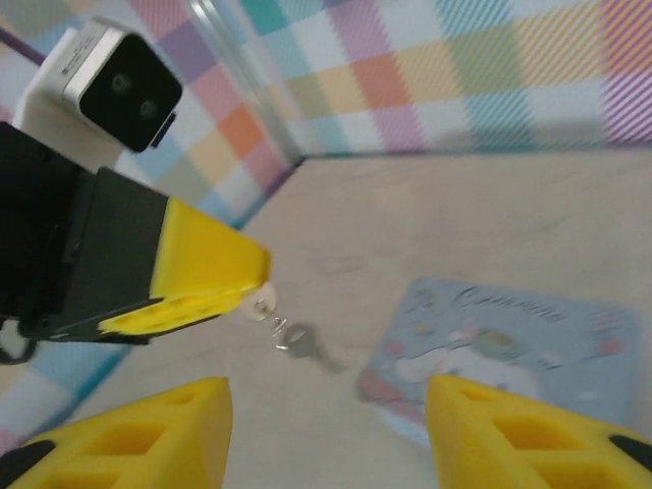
Input: How far does the point at (365, 460) lie from the point of view of this shot? (in cm) Round it.
Output: 36 cm.
Input: Find the distance between the key and the camera. (in cm) Round it.
Output: 49 cm.
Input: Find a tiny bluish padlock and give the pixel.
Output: No tiny bluish padlock in this image.
